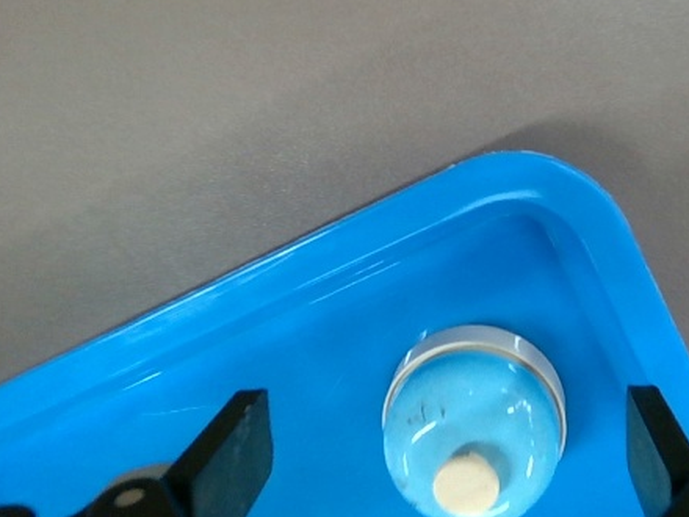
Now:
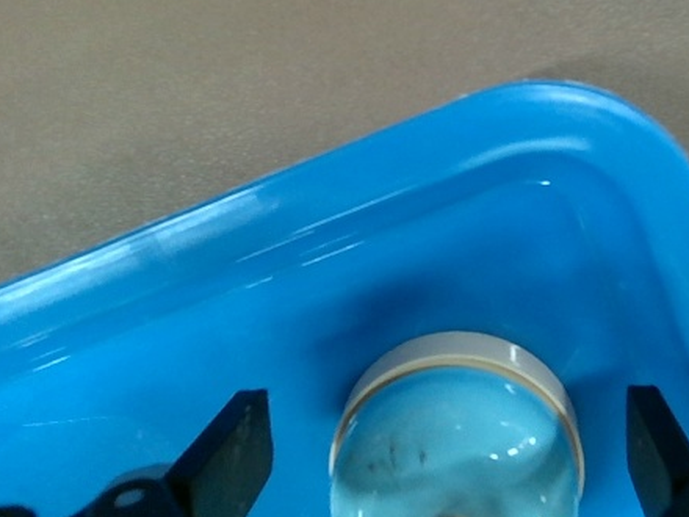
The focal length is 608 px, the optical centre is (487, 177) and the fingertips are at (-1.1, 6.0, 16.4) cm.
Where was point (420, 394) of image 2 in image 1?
[442, 370]
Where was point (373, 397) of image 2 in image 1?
[410, 373]
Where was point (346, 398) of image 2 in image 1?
[392, 376]
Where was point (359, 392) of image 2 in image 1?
[401, 370]
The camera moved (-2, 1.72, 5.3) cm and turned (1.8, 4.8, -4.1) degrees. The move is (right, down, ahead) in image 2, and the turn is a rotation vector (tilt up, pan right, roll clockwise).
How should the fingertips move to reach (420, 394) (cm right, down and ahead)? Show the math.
Match in image 1: (442, 370)
Lens distortion: small
Without the rotation = (442, 370) rotated by (-1.8, -4.8, 4.1) degrees = (375, 388)
Shift in x = 375 - 420 = -45 px
Pixels from centre = 375 - 487 = -112 px
Depth = (focal length * move right - pixels from centre * move ahead) / shift = (608 * (-2) - (-112) * 5.3) / (-45) = (-1216 - (-593.6)) / (-45) = -622.4 / (-45) = 13.8 cm
Right of the camera = (x - centre x) * depth / focal length = (420 - 487) * 13.8 / 608 = -1.5 cm
Down from the camera = (y - centre y) * depth / focal length = (394 - 177) * 13.8 / 608 = 4.9 cm
From the fingertips = (right, down, depth) - fingertips = (-1.5, 4.9, 13.8) - (-1.1, 6.0, 16.4) = (-0.4, -1.1, -2.6) cm
Between the fingers? maybe
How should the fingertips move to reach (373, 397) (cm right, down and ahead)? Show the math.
Match in image 1: (410, 373)
Lens distortion: small
Without the rotation = (410, 373) rotated by (-1.8, -4.8, 4.1) degrees = (342, 389)
Shift in x = 342 - 373 = -31 px
Pixels from centre = 342 - 487 = -145 px
Depth = (focal length * move right - pixels from centre * move ahead) / shift = (608 * (-2) - (-145) * 5.3) / (-31) = (-1216 - (-768.5)) / (-31) = -447.5 / (-31) = 14.4 cm
Right of the camera = (x - centre x) * depth / focal length = (373 - 487) * 14.4 / 608 = -2.7 cm
Down from the camera = (y - centre y) * depth / focal length = (397 - 177) * 14.4 / 608 = 5.2 cm
From the fingertips = (right, down, depth) - fingertips = (-2.7, 5.2, 14.4) - (-1.1, 6.0, 16.4) = (-1.6, -0.8, -2.0) cm
Between the fingers? yes
